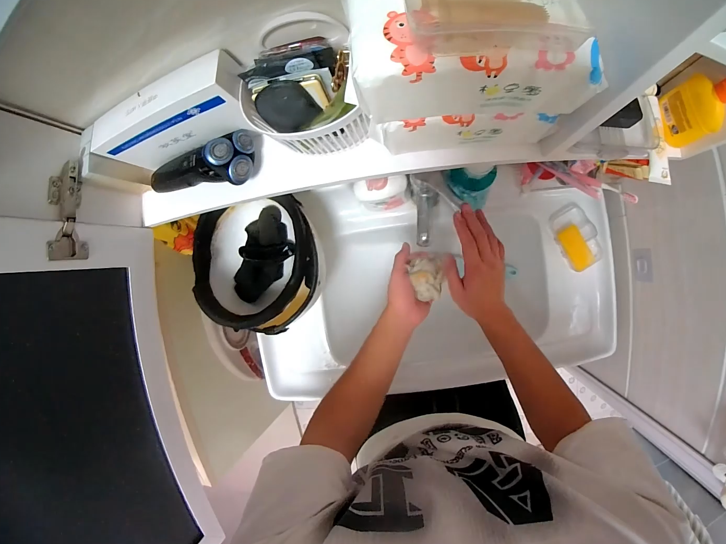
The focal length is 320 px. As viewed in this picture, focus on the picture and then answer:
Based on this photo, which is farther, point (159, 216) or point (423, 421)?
point (423, 421)

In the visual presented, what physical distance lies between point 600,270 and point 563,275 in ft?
0.300

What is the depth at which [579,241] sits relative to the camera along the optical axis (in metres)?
0.569

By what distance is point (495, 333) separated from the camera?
0.440 m

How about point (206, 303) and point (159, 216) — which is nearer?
point (159, 216)

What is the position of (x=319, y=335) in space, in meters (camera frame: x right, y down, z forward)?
(-0.097, 0.140, 0.696)

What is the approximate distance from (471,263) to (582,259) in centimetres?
32.9

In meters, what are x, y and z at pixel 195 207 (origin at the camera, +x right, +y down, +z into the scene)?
(-0.230, -0.084, 0.391)

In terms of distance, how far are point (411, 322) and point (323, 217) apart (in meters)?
0.281

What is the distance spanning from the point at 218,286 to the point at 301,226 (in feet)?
0.610

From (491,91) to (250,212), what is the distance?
0.498 metres

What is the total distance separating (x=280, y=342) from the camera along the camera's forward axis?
0.697 metres

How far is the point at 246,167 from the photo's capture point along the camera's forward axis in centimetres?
30.1

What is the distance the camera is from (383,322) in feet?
1.684

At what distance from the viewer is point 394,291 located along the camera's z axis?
0.533 meters

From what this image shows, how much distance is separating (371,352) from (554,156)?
37.1 cm

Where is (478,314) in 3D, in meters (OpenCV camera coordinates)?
(0.167, 0.063, 0.448)

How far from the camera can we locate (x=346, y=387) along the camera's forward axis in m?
0.453

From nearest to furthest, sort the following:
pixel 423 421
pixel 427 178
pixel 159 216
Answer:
1. pixel 159 216
2. pixel 427 178
3. pixel 423 421

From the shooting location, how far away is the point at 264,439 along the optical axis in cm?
106.6

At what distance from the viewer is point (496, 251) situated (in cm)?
45.6

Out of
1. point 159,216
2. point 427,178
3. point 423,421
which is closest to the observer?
point 159,216
